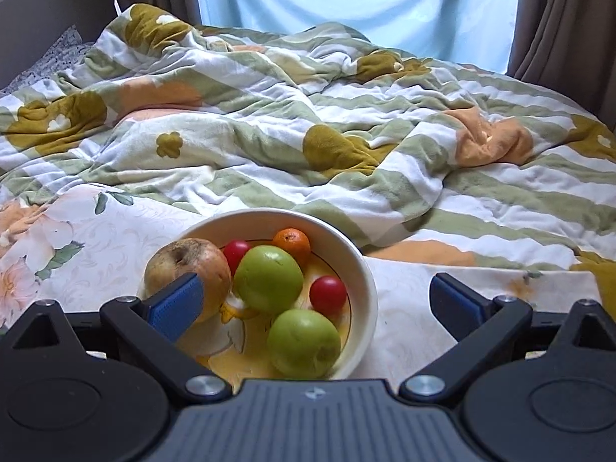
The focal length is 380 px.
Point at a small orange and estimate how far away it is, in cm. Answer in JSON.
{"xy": [292, 244], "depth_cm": 31.9}
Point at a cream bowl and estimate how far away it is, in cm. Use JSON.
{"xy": [366, 277], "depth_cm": 29.0}
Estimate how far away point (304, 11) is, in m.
1.38
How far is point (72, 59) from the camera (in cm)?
107.8
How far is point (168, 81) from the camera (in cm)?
86.3
